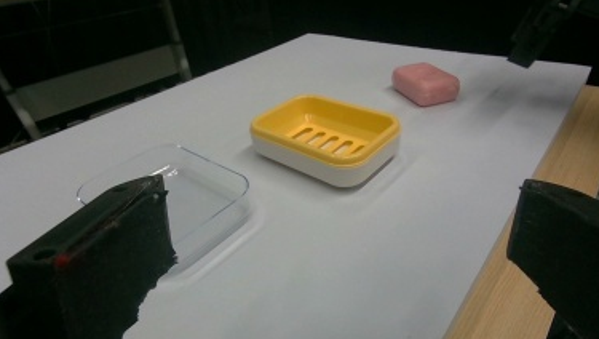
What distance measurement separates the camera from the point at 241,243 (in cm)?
25.9

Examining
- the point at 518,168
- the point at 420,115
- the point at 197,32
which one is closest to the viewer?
the point at 518,168

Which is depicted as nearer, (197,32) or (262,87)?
(262,87)

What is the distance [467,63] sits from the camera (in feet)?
1.723

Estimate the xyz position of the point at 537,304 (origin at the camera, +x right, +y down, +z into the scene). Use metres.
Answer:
(0.142, 0.081, 0.201)

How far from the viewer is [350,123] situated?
357 millimetres

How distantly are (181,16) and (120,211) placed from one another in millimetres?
2340

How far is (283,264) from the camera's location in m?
0.239

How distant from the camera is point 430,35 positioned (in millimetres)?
1041

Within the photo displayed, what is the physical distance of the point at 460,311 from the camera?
0.201 metres

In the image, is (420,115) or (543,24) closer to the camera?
(543,24)

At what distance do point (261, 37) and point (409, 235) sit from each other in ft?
7.330

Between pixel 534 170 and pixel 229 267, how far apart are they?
26.8cm

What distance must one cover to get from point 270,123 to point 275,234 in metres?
0.136

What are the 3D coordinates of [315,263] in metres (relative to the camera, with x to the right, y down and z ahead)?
(0.011, 0.064, 0.237)

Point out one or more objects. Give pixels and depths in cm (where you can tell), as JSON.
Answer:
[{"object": "clear shallow plastic tray", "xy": [171, 184]}, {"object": "pink soap bar", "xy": [425, 83], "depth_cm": 40.4}, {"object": "yellow soap dish", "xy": [325, 136], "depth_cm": 35.9}]

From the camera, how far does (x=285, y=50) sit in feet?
2.201

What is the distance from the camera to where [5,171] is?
38.7 cm
